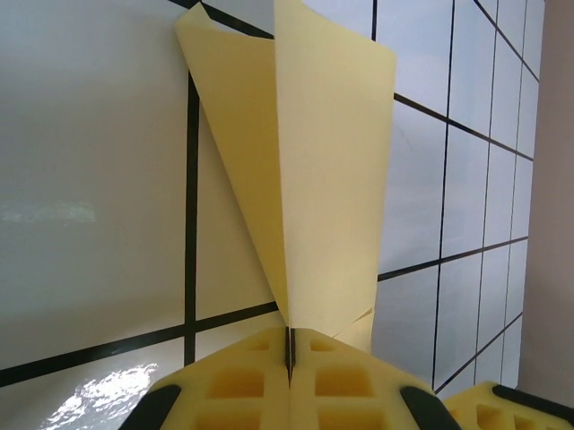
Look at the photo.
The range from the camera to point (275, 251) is 13.1 cm.
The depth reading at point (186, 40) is 10.3 cm.
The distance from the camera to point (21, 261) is 8.0 cm.
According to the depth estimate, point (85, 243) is 8.9 cm from the camera.
